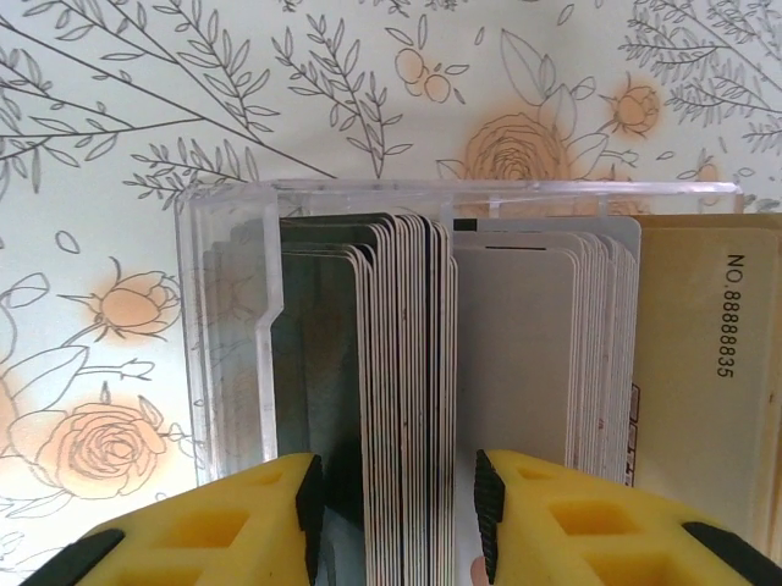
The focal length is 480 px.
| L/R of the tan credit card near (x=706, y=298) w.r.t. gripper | right |
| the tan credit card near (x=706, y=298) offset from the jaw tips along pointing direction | 2.1 cm |
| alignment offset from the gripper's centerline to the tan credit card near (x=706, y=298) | right by 6.6 cm, up by 2.8 cm |
